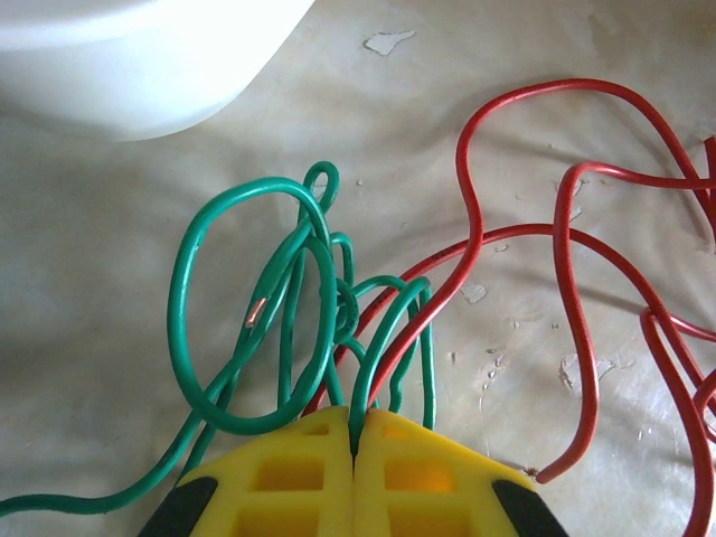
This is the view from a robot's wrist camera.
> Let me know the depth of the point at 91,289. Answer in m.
It's 0.107 m away.
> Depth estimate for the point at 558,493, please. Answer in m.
0.126 m, roughly.
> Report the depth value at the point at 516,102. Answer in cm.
Around 13.7 cm.
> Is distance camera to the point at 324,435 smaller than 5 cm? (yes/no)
no
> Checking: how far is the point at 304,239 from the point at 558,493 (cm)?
They're about 10.4 cm apart.
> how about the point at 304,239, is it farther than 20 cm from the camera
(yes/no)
no
